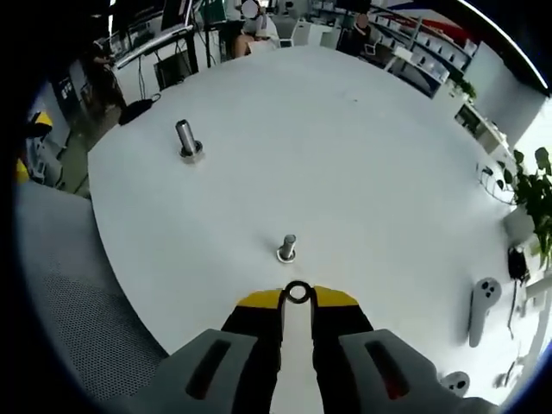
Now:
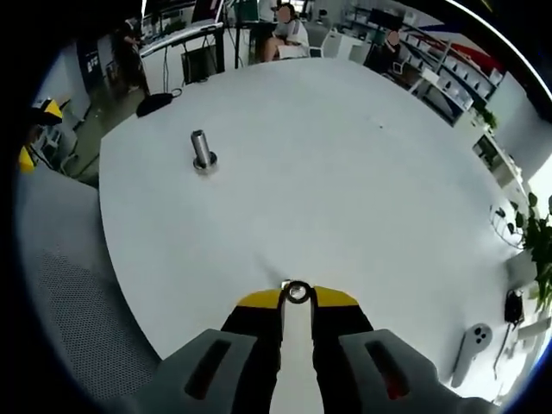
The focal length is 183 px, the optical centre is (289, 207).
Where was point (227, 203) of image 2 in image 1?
[216, 185]
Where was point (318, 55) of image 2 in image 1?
[289, 46]
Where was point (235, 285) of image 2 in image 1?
[234, 263]
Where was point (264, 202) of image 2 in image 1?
[252, 179]
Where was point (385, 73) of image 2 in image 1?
[358, 56]
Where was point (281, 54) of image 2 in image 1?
[252, 50]
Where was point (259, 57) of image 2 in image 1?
[230, 56]
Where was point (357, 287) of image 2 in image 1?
[356, 249]
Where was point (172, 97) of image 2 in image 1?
[152, 101]
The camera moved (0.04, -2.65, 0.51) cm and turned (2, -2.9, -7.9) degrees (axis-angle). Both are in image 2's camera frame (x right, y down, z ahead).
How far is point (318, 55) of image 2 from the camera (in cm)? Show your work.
Same point in image 1: (289, 46)
Lens distortion: too large to triangulate
Estimated depth ~ 177.1 cm
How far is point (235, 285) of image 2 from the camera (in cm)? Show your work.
Same point in image 1: (234, 263)
Lens distortion: too large to triangulate
Estimated depth ~ 17.7 cm
